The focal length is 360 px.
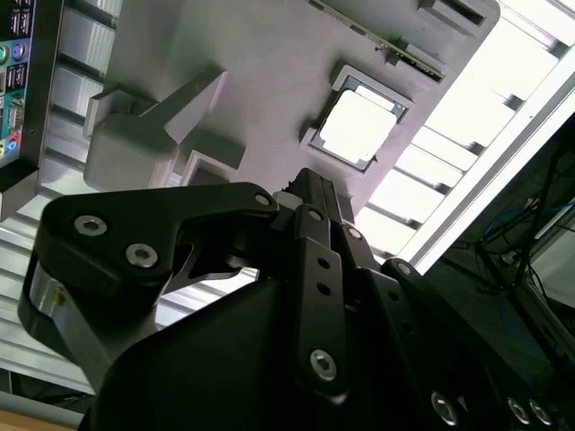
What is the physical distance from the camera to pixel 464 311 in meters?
1.487

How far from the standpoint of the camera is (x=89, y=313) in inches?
2.77

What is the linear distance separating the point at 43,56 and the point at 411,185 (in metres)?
0.283

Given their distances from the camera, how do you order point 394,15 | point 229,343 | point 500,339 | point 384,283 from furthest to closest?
point 500,339 → point 394,15 → point 384,283 → point 229,343

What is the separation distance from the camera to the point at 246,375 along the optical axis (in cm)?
6.4

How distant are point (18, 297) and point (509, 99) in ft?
1.628

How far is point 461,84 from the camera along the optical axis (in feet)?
0.818

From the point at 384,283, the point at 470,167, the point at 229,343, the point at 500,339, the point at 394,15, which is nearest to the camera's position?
the point at 229,343

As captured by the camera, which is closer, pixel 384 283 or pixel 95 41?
pixel 384 283

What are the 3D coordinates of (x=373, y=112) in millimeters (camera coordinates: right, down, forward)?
(59, -68, 241)

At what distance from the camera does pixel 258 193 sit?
122mm

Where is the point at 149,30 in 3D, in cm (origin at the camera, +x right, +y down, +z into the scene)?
(-9.1, -12.1, 23.4)

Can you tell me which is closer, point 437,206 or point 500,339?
point 437,206

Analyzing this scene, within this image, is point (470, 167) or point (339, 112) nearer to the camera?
point (339, 112)

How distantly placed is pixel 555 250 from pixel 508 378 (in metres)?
1.363

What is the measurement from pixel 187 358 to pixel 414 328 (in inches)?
2.14

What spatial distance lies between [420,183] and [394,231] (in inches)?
1.95

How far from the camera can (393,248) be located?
0.329 meters

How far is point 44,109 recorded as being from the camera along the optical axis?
252 millimetres

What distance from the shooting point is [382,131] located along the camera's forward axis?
24.7 cm

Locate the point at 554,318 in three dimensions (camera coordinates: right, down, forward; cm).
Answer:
(73.1, 28.8, 95.7)

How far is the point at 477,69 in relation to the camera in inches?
9.60

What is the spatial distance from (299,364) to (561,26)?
0.283 meters
